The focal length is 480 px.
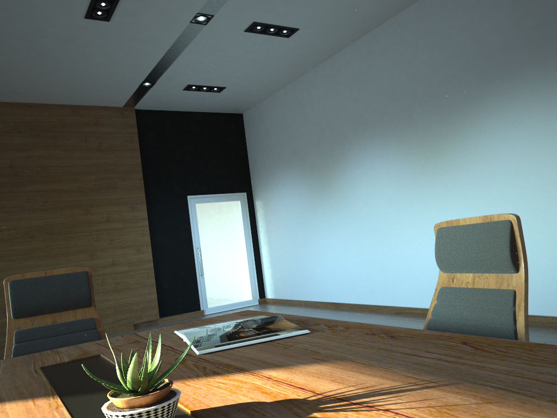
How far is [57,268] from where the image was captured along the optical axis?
737 centimetres

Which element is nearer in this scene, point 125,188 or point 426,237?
point 426,237

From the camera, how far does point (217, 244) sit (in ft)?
29.3

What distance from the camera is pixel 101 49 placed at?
5856 millimetres

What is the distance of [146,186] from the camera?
8294 mm

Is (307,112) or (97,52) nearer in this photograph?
(97,52)

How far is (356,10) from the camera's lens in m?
5.66

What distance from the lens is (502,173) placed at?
4.92m

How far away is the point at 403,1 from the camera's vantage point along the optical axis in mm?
5594

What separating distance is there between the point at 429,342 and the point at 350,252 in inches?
228

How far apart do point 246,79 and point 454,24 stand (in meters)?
3.32

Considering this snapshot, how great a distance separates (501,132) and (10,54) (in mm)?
5574

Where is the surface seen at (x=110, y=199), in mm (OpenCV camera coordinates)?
(-2747, -519, 7862)

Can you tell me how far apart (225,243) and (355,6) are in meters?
4.83

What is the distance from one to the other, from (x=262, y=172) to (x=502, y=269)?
7.50 m

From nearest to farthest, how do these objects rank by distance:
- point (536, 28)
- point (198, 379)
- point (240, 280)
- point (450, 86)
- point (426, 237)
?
point (198, 379)
point (536, 28)
point (450, 86)
point (426, 237)
point (240, 280)

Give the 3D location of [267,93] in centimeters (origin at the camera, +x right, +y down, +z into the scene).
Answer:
(-19, -239, 834)

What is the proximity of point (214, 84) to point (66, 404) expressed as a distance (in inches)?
274

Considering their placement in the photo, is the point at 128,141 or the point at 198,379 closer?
the point at 198,379

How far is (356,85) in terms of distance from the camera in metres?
6.62

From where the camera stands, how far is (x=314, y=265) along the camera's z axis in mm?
7856

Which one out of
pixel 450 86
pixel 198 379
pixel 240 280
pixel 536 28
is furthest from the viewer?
pixel 240 280

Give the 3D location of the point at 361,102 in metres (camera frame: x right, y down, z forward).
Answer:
(1.14, -1.76, 6.56)
